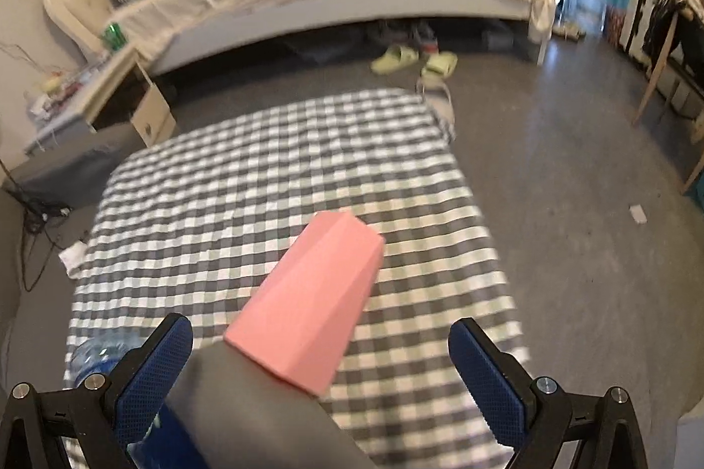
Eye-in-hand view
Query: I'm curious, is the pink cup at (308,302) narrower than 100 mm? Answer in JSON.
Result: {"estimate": true}
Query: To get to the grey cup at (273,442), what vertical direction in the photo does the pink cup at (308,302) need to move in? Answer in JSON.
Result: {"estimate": "down"}
